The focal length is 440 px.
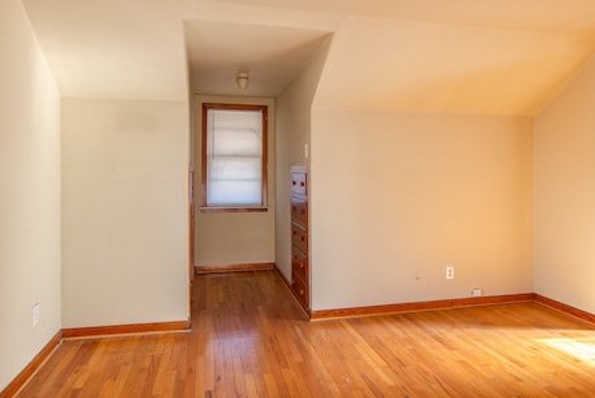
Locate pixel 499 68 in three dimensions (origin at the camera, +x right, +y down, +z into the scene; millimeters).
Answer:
(1796, -1156, 3743)

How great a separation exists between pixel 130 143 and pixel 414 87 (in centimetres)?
249

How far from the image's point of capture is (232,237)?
602cm

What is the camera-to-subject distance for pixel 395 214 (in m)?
4.18

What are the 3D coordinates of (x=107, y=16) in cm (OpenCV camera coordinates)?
(-124, -120, 287)

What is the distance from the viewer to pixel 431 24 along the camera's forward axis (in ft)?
10.6

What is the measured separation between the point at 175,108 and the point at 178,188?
67cm

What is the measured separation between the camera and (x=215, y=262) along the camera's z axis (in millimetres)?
5989

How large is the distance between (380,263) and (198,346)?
1764mm

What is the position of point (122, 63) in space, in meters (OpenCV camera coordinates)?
(-1.31, -1.02, 3.29)

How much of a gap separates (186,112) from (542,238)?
3.68 m

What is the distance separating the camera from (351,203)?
4.08 metres

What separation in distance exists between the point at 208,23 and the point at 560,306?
403 centimetres

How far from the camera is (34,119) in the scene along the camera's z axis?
2.98 meters

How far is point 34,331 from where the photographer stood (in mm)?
3096

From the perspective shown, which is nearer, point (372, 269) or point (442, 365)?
point (442, 365)

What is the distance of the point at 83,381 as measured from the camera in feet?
9.79

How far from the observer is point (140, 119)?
368 cm

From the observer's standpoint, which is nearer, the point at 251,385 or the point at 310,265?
the point at 251,385

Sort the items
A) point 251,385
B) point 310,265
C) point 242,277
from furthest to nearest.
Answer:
point 242,277 > point 310,265 > point 251,385

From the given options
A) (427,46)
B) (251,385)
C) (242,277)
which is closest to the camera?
(251,385)

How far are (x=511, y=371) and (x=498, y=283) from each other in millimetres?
1633
